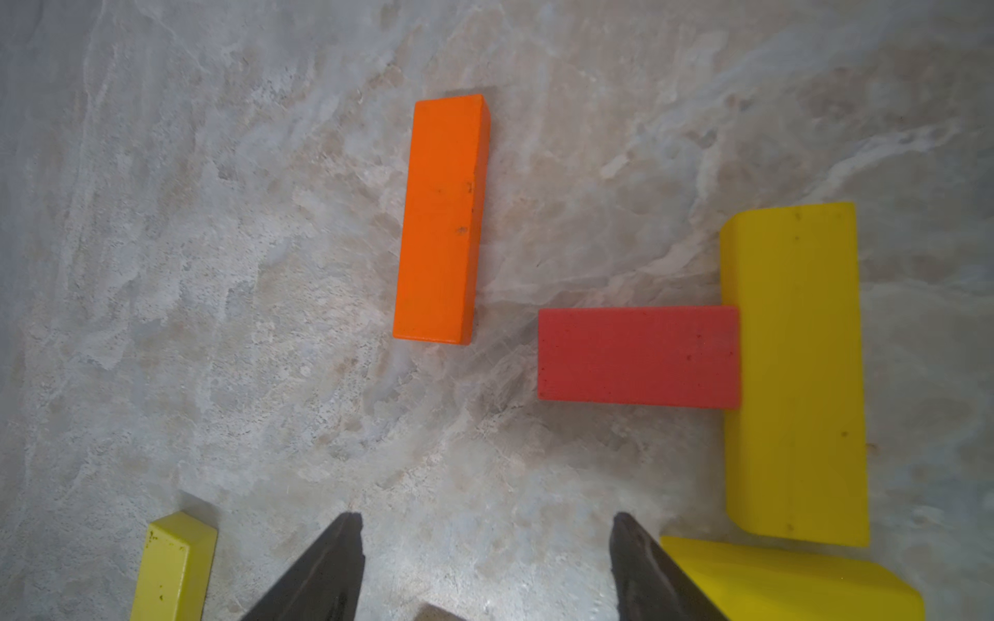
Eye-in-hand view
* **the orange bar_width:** 3.1 centimeters
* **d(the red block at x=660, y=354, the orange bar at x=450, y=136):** 11.0 centimeters
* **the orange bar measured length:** 9.1 centimeters
